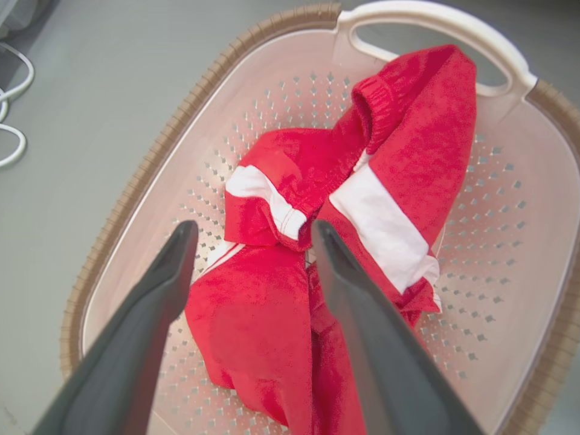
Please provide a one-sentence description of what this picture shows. A red and white garment lies crumpled in a pale perforated basket with a tan rim, viewed from above between two dark gripper fingers.
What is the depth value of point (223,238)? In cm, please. 29.3
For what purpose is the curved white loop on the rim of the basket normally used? Carrying or lifting the basket
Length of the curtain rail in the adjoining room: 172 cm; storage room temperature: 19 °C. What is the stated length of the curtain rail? 172 cm
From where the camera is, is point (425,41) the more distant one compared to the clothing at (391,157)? yes
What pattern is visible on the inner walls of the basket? Rows of small holes
